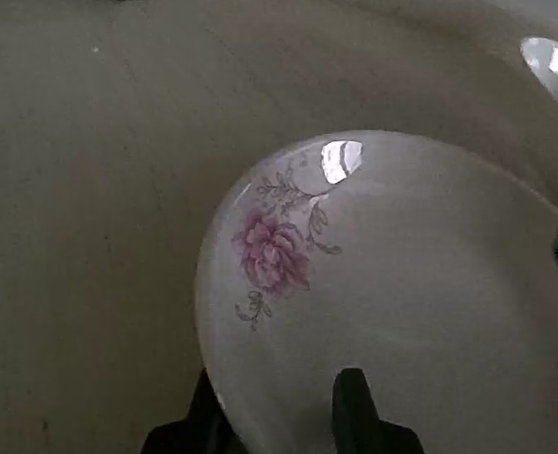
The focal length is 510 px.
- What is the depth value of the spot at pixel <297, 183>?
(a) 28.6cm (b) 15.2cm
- b
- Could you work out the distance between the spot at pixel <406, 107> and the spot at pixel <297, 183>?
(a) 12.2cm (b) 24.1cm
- a
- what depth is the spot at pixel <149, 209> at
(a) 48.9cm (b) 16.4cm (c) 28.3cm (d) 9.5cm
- b
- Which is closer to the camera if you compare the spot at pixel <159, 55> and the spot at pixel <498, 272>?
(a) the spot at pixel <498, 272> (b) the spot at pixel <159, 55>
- a
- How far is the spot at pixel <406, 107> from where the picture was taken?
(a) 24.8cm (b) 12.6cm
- a
